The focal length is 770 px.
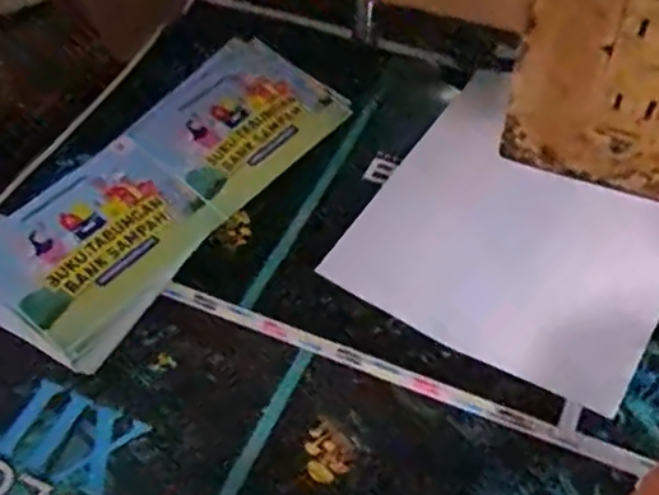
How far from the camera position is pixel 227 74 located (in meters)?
0.619

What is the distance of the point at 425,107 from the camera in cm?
63.4

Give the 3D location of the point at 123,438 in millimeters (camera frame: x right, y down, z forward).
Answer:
(-126, 117, 466)

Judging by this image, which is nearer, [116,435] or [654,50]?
[654,50]

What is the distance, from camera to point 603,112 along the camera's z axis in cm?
32.3

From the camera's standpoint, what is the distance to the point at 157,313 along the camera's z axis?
1.693 ft

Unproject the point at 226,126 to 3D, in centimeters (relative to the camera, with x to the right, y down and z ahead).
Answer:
(-8.0, -9.3, 60.5)

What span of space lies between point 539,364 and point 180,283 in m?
0.252

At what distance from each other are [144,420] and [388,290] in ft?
0.615

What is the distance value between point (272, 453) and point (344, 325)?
0.103 m

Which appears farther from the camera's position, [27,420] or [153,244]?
[153,244]

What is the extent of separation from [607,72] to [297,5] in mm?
363

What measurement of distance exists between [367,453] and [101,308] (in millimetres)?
202

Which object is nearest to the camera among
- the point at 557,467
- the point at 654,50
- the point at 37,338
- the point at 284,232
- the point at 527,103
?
the point at 654,50

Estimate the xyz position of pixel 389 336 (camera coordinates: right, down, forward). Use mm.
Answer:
(40, 59, 516)

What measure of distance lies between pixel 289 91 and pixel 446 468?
327 millimetres

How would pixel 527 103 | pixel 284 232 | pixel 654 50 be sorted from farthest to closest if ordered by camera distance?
pixel 284 232 → pixel 527 103 → pixel 654 50

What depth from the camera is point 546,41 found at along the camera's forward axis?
31.3cm

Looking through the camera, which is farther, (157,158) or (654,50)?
(157,158)

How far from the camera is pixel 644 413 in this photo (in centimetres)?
46.7

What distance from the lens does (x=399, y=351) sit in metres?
0.513

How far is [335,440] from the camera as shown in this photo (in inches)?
18.24

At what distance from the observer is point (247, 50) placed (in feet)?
2.074
